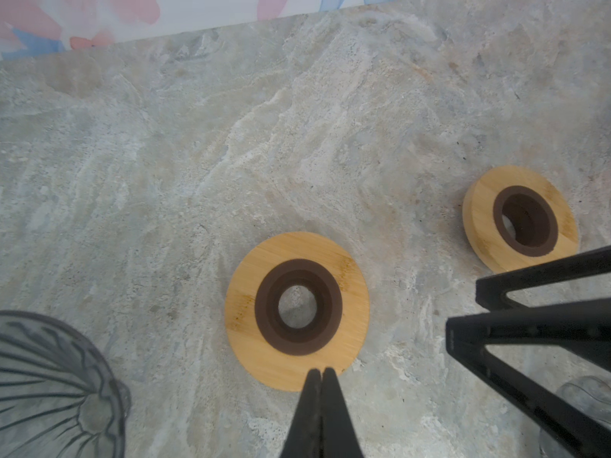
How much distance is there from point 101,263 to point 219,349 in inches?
4.19

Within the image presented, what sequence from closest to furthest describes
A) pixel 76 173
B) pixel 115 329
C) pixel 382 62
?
pixel 115 329 < pixel 76 173 < pixel 382 62

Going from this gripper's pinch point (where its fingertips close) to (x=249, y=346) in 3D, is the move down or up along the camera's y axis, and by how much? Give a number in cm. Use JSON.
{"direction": "down", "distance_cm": 1.9}

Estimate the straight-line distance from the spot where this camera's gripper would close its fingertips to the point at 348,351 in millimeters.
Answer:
88

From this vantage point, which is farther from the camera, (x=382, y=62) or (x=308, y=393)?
(x=382, y=62)

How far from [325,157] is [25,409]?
10.63 inches

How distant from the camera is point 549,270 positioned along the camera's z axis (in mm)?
125

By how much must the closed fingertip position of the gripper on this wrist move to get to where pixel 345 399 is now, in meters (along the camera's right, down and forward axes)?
(0.025, 0.066, 0.094)

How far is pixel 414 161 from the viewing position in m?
0.248

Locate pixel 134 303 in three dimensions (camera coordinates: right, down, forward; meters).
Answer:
(-0.124, 0.051, 0.196)

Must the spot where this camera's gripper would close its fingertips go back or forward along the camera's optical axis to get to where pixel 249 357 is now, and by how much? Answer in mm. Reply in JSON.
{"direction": "forward", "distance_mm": 75}

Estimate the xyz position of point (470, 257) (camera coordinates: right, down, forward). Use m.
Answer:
(0.152, 0.024, 0.225)

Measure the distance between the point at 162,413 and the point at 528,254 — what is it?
0.298 metres

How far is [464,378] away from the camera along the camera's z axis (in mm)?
195

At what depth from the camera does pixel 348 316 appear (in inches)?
7.08

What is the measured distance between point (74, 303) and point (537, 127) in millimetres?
459

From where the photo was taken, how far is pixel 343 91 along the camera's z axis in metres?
0.265

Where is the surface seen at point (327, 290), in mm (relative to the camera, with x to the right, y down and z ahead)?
(16, 42, 187)

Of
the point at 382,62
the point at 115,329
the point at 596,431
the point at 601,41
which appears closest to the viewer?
the point at 596,431

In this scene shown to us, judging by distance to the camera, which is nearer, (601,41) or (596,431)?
(596,431)

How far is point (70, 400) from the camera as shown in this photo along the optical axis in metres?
0.176

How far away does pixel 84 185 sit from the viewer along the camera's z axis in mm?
218

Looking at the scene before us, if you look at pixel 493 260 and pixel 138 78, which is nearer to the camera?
pixel 493 260

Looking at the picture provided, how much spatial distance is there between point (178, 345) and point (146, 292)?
45 millimetres

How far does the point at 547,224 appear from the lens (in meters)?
0.211

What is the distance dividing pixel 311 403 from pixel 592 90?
46.6 centimetres

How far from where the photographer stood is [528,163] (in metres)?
0.259
